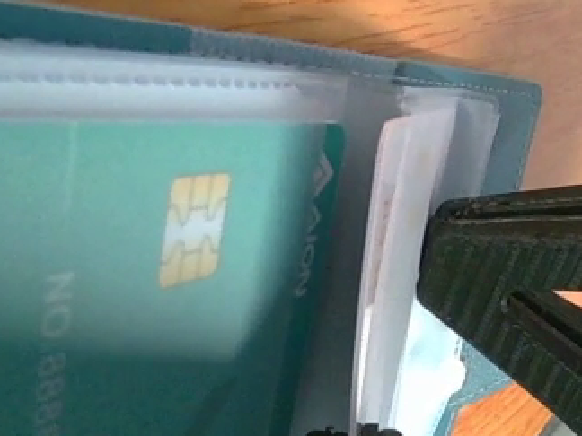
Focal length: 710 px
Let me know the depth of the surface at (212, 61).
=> Its depth is about 7.5 centimetres.
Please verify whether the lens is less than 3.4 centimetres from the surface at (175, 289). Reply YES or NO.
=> NO
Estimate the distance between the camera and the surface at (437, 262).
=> 11.8 centimetres.
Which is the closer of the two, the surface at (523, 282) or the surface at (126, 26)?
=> The surface at (126, 26) is closer.
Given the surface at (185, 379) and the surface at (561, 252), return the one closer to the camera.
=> Going with the surface at (185, 379).
